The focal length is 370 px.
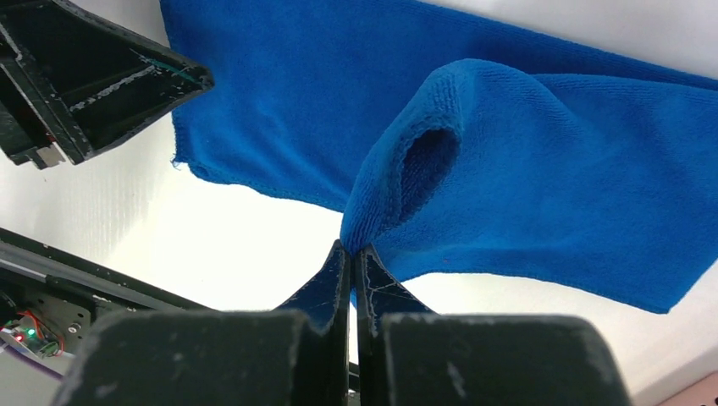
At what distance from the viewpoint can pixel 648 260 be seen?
0.870 feet

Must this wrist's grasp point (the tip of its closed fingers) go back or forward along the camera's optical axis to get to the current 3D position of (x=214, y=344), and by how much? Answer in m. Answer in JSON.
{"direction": "back", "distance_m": 0.117}

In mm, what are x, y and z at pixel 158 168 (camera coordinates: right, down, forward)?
(-152, -27, 280)

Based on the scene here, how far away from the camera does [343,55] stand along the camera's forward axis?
0.722ft

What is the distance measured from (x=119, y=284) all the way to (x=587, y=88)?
41.9 centimetres

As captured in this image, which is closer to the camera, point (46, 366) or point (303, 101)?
point (303, 101)

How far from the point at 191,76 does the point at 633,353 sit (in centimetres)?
41.3

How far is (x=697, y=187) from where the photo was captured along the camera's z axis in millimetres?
232

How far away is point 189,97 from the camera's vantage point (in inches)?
8.15

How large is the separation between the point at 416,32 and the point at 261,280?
0.784 ft

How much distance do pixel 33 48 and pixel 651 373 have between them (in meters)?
0.494

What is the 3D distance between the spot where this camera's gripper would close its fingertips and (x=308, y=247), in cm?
16.0

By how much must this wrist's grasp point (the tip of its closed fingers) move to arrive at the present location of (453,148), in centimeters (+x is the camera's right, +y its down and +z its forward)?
(4.3, -4.1, 0.8)

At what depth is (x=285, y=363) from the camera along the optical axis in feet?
0.107

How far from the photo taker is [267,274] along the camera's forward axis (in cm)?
32.5

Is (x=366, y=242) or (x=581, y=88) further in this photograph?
(x=581, y=88)

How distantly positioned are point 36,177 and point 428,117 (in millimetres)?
328

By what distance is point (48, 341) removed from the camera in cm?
39.5

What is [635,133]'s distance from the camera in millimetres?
220

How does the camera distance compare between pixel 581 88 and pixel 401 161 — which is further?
pixel 581 88

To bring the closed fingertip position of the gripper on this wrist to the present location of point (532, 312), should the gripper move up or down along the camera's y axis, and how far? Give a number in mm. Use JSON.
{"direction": "down", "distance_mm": 76}

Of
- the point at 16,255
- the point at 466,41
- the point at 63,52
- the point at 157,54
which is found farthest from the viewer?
the point at 16,255

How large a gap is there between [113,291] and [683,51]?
0.483 m

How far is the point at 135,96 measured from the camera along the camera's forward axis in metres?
0.185

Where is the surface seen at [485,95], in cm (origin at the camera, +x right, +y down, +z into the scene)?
(6.9, -5.9, 19.6)

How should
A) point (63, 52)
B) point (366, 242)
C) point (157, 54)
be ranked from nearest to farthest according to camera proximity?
point (366, 242) → point (63, 52) → point (157, 54)

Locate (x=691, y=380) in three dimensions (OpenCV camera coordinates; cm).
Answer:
(30.5, 16.1, 33.3)
